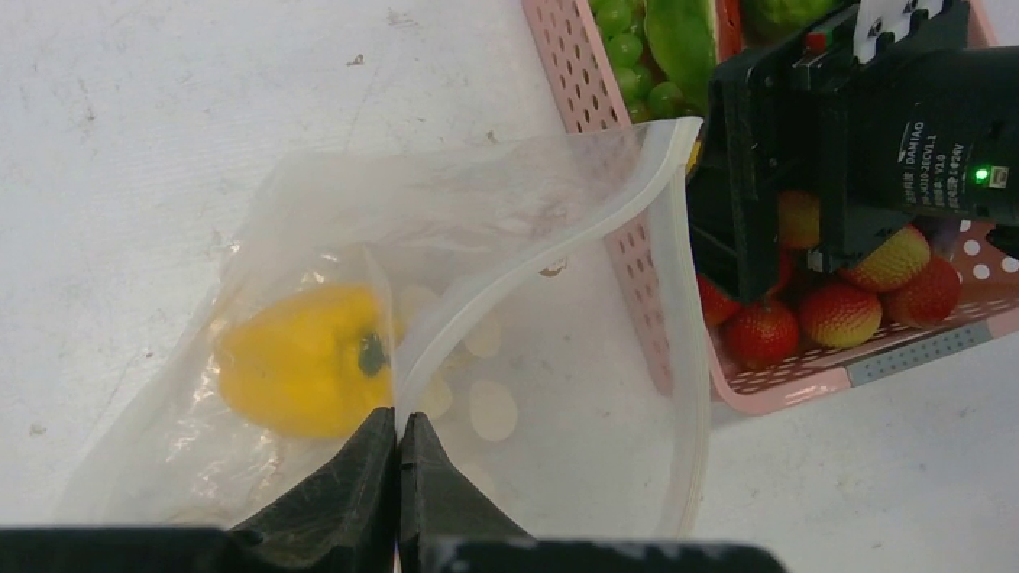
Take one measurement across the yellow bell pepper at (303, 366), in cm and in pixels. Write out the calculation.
Physical span ≈ 6.8 cm
Endpoints: (302, 293), (305, 438)
Apparent span = sqrt((305 - 302)^2 + (438 - 293)^2) = 145 px
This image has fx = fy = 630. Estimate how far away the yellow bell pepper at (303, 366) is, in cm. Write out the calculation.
Depth = focal length * physical span / apparent span = 630 * 6.8 / 145 = 29.5 cm
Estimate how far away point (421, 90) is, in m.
0.383
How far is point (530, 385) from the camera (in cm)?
36.7
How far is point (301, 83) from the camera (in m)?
0.377
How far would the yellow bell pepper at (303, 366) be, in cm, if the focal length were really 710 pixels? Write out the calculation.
Depth = focal length * physical span / apparent span = 710 * 6.8 / 145 = 33.3 cm
